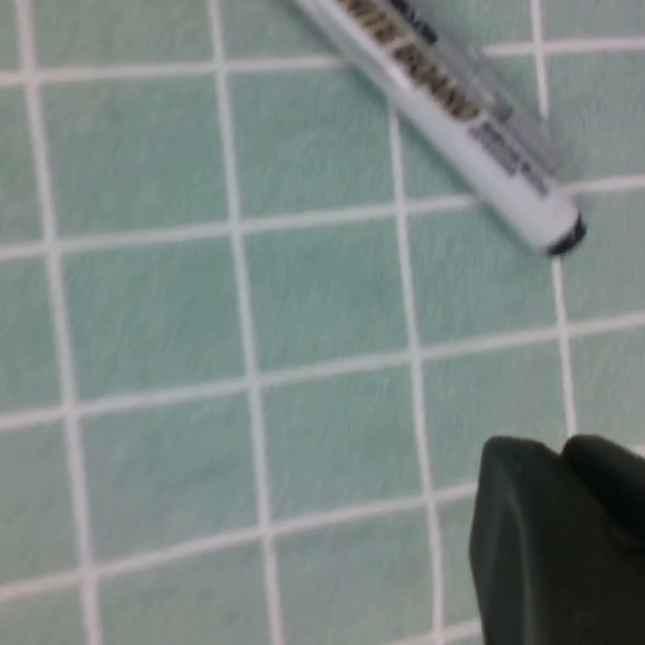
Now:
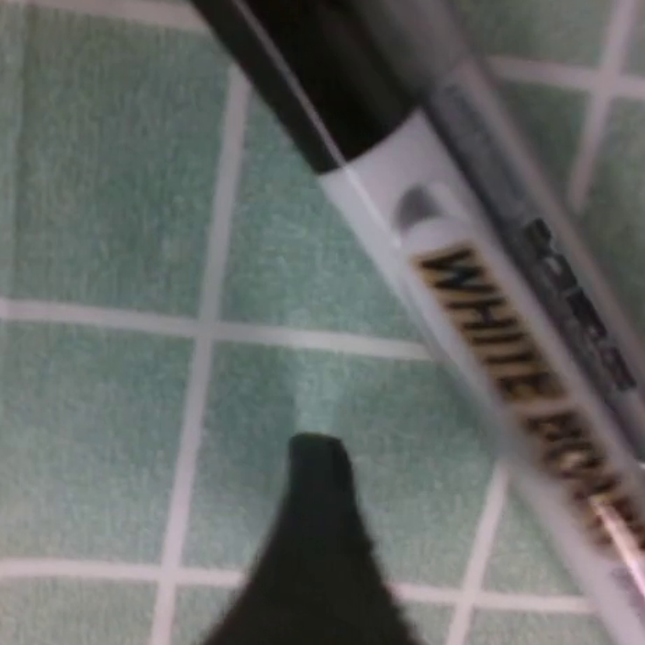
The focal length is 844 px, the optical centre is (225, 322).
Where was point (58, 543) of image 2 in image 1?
[162, 222]
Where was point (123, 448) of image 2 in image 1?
[184, 157]
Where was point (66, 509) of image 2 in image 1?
[162, 200]
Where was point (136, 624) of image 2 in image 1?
[215, 265]
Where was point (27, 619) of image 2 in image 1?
[155, 273]
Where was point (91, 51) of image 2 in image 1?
out of view
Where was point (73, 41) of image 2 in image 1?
out of view
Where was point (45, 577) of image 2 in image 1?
[160, 244]
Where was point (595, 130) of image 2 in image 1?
out of view
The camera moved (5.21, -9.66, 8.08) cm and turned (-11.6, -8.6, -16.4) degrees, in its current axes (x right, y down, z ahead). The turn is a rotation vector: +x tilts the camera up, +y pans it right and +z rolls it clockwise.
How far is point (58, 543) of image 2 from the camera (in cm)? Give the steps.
In image 1: (162, 222)
Lens distortion: small
Corrected for the turn = (162, 222) rotated by (11.6, 8.6, 16.4) degrees = (345, 47)
Parallax in y = 47 - 543 = -496 px
Pixels from centre = 47 - 322 = -275 px
Depth = (focal length · move down - pixels from centre · move ahead) / parallax = (844 · (-9.66) - (-275) · 8.08) / (-496) = (-8153.04 - (-2222)) / (-496) = -5931.04 / (-496) = 12.0 cm
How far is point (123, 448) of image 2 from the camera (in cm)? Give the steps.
In image 1: (184, 157)
Lens distortion: small
Corrected for the turn = (184, 157) rotated by (11.6, 8.6, 16.4) degrees = (389, -17)
Parallax in y = -17 - 448 = -465 px
Pixels from centre = -17 - 322 = -339 px
Depth = (focal length · move down - pixels from centre · move ahead) / parallax = (844 · (-9.66) - (-339) · 8.08) / (-465) = (-8153.04 - (-2739.12)) / (-465) = -5413.92 / (-465) = 11.6 cm
